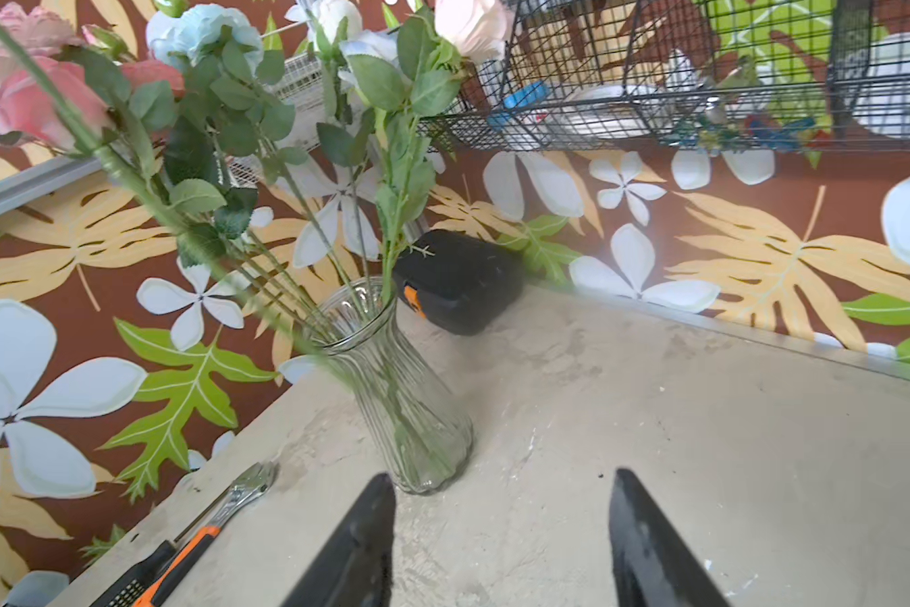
Operator question: how far should I jog the arm left/right and up/down to center on the pink rose seen at (21, 104)? (Unit: mm)
299 mm to the left, then 31 mm up
State the lateral offset of the vase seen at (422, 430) with respect to the gripper tips. (Unit: mm)
80 mm to the left
How much more forward travel do the fingers need to be level with the vase? (Unit: mm)
268 mm
